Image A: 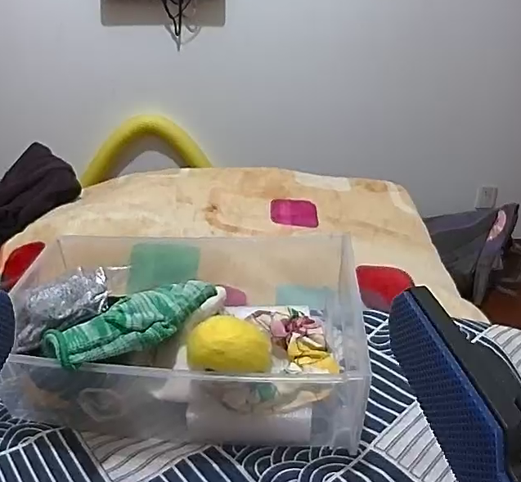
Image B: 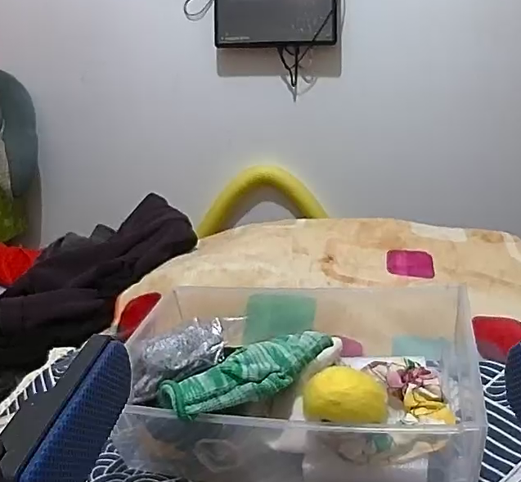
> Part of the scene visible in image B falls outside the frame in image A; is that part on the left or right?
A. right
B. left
B
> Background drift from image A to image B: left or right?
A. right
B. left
A
